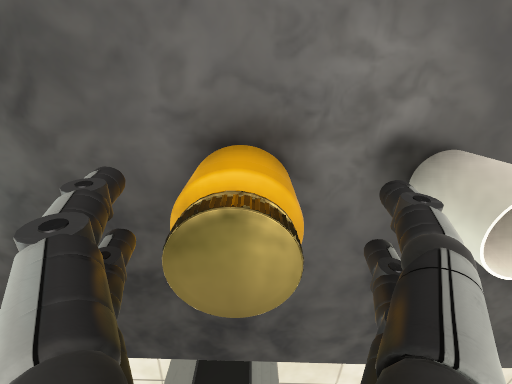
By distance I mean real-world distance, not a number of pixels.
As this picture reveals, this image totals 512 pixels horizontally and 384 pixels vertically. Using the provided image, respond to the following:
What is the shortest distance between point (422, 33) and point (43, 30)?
10.53 inches

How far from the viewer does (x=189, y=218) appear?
118mm

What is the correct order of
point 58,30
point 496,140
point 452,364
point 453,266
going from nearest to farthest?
point 452,364 → point 453,266 → point 58,30 → point 496,140

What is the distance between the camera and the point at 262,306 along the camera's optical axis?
143 mm

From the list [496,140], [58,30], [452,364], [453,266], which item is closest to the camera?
[452,364]

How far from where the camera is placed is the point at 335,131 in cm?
20.1

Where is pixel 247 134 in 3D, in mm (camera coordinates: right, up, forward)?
(-7, 48, 202)

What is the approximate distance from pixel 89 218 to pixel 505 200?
0.668 feet

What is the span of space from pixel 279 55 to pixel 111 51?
122mm

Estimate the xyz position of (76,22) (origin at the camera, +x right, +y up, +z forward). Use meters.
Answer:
(-0.125, 0.118, 0.170)

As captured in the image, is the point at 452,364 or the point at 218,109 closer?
the point at 452,364

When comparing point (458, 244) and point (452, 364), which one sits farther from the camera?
point (458, 244)

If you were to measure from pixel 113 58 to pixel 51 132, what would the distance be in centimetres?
8.3

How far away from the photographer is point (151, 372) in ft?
5.349

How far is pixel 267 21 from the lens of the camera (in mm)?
170

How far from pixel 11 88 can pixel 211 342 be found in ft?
1.070

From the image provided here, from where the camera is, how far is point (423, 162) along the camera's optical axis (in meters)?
0.210

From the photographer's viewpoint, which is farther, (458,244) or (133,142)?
(133,142)

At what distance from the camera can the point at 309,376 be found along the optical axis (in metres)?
1.656

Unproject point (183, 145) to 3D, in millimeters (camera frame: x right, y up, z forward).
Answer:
(-61, 39, 206)

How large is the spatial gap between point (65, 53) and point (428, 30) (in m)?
0.261

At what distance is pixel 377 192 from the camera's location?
0.737ft

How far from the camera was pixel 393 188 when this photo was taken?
4.70 inches
